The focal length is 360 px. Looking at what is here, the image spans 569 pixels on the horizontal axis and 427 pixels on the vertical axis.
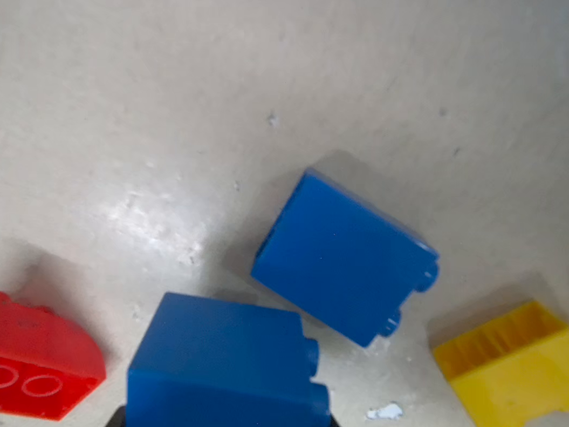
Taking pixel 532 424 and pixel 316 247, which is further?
pixel 532 424

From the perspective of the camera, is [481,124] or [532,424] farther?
[532,424]

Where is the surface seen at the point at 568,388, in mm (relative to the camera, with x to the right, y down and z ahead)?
(72, 43, 109)

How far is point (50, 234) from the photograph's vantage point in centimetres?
12.0

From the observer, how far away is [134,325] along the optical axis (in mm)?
127

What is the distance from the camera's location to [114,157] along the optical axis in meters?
0.11

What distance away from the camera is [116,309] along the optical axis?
0.13 m

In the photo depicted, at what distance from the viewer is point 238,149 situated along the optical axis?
11.2 centimetres

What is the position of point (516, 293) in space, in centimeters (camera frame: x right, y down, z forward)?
(6.6, 2.2, 12.0)

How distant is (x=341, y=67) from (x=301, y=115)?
1.6 cm

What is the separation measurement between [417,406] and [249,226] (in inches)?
3.14

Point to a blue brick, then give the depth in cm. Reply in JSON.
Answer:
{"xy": [224, 391], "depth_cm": 7.3}

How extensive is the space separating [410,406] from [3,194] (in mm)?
158

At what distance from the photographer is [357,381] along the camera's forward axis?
0.422 ft

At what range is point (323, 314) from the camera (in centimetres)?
10.7

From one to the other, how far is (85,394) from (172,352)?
0.07 m

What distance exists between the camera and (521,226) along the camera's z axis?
115mm
